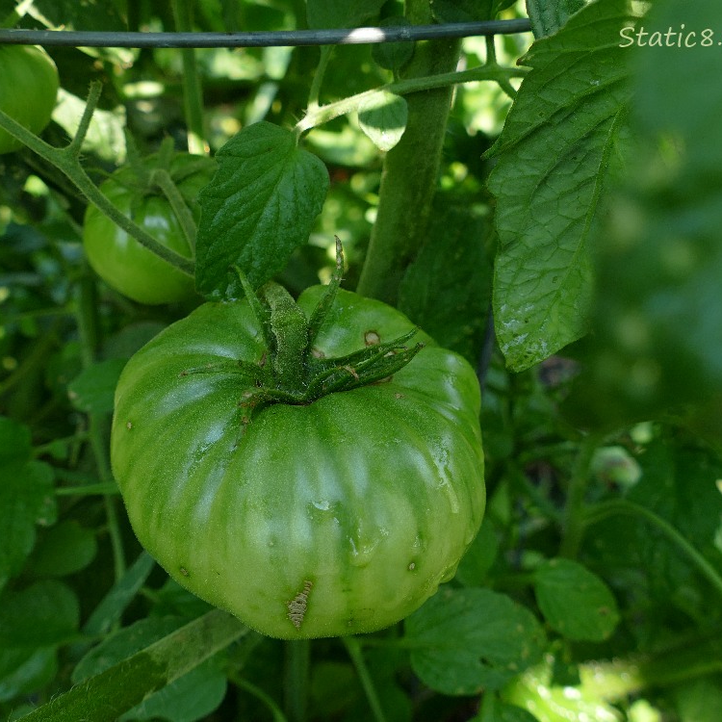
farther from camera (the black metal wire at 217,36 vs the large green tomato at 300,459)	black metal wire
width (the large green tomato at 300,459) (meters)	0.085
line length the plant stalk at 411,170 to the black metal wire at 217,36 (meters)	0.068
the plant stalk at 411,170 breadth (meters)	0.015
